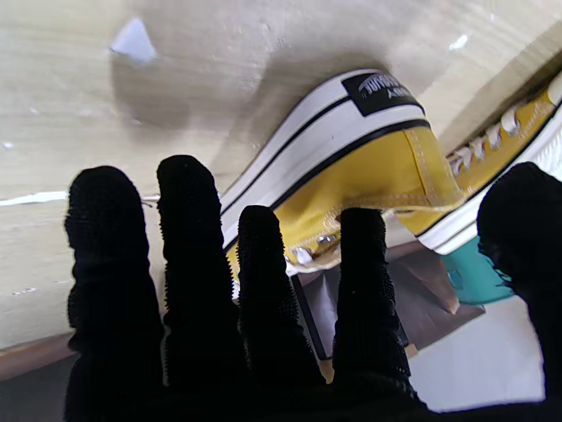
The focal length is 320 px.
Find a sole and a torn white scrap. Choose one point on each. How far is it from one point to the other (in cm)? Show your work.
Sole: at (333, 122), depth: about 13.8 cm
Torn white scrap: at (130, 44), depth: about 9.7 cm
Offset across the image: about 7.2 cm
Depth offset = 13.8 - 9.7 = 4.1 cm
Total distance = sqrt(offset across the image^2 + depth offset^2) = sqrt(7.2^2 + 4.1^2) = 8.3 cm
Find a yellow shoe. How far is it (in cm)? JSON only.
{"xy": [352, 154], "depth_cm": 13.4}
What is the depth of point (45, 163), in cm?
12.9
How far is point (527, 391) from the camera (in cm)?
65.7
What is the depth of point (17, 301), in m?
0.257
